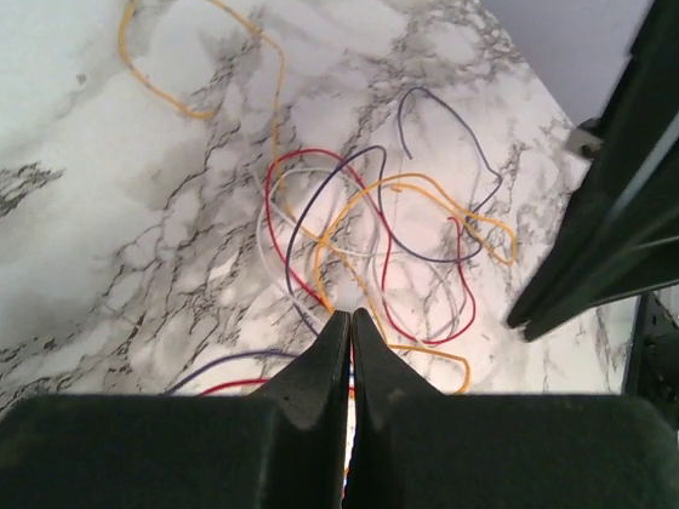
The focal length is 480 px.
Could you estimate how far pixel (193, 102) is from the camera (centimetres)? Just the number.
27.1
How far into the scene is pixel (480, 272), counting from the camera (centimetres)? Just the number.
36.3
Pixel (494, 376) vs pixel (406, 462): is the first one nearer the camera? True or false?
false
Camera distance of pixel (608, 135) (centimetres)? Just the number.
13.2
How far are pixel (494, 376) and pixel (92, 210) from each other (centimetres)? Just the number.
26.5
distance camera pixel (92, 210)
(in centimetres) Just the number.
21.6
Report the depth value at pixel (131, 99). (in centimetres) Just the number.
24.9
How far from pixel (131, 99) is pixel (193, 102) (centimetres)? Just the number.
3.4
